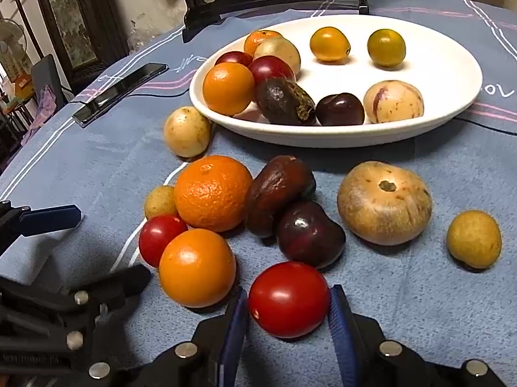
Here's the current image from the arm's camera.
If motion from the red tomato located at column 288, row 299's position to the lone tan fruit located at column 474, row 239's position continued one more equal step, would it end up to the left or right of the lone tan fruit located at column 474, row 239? Right
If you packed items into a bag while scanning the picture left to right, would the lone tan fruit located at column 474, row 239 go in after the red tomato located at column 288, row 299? Yes
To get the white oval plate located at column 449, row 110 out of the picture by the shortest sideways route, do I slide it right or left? Right
